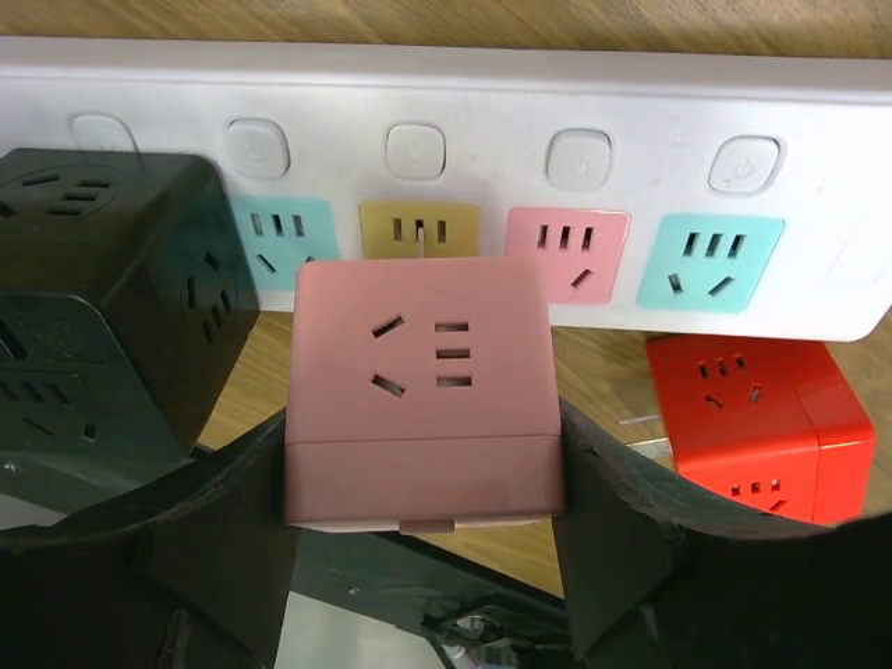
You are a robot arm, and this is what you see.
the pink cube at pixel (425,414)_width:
58 mm
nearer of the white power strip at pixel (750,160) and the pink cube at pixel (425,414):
the pink cube
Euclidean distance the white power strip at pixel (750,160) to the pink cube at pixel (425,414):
106 mm
